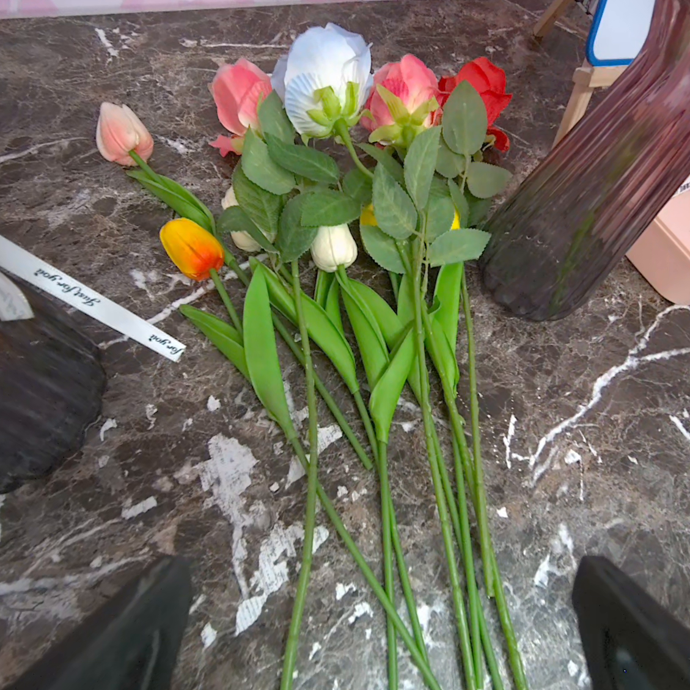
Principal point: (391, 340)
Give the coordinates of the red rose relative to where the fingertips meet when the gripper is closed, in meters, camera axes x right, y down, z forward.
(0.092, -0.281, 0.279)
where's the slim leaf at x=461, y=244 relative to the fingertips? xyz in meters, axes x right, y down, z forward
(0.064, -0.124, 0.231)
